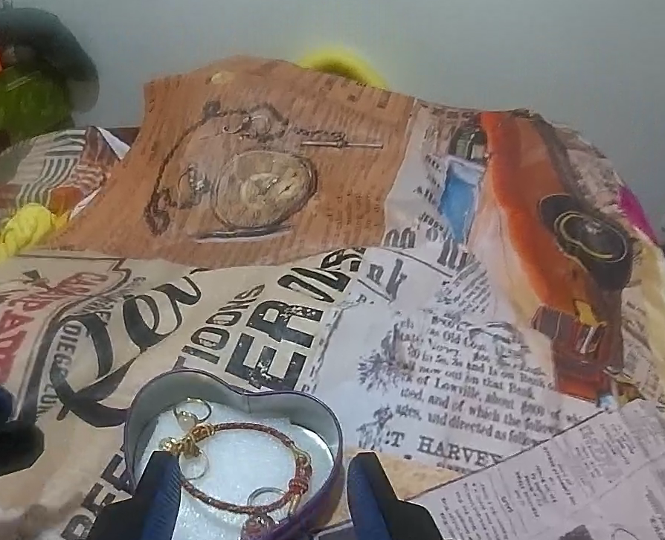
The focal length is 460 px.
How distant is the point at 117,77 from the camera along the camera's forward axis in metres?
1.468

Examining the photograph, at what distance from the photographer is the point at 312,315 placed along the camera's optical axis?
28.2 cm

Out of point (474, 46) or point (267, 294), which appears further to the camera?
point (474, 46)

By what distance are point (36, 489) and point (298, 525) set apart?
133 mm

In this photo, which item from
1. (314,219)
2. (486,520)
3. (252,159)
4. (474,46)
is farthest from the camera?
(474,46)

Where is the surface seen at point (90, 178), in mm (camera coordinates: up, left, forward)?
(218, 512, 890)

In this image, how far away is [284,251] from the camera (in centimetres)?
46.5

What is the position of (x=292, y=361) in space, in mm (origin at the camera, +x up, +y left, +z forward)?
(-53, 23, 262)

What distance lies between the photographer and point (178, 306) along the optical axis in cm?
33.0

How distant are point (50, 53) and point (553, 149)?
5.043 ft

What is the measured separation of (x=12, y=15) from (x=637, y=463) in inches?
70.74

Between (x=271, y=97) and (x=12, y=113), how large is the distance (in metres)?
1.195

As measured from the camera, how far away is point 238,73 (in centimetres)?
63.8

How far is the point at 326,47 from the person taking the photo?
51.03 inches

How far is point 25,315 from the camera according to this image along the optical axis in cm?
28.1

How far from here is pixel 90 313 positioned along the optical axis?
0.293 meters

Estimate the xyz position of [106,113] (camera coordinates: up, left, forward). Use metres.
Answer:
(0.648, 0.839, 1.569)

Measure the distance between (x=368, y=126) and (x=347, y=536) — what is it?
1.821 ft

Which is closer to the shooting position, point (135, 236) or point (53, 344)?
point (53, 344)

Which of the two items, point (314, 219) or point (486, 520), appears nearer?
point (486, 520)

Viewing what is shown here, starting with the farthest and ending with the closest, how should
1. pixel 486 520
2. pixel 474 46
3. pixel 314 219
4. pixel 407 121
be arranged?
pixel 474 46 → pixel 407 121 → pixel 314 219 → pixel 486 520

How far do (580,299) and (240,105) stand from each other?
19.47 inches

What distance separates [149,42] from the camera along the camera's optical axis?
1365 mm
